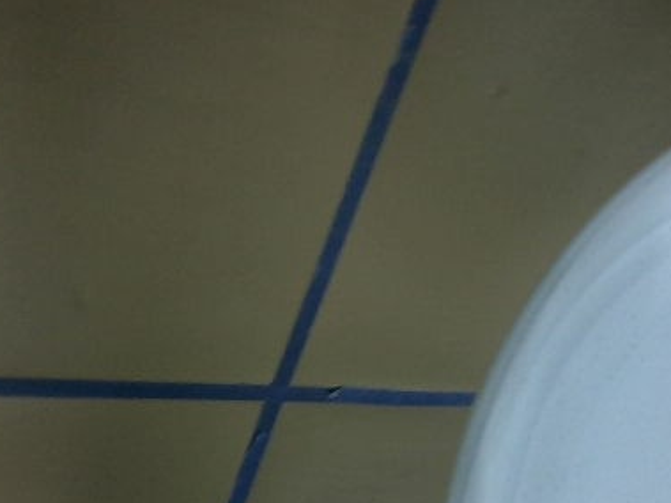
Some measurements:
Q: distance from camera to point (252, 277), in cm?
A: Point (252, 277) sits about 33.9 centimeters away.
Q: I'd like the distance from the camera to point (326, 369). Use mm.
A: Looks like 377 millimeters.
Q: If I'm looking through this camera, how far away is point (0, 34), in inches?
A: 10.4 inches or so.
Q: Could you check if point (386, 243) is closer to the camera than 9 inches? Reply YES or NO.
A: NO
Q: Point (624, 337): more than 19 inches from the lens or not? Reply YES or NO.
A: NO
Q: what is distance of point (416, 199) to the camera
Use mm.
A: It's about 349 millimeters away.
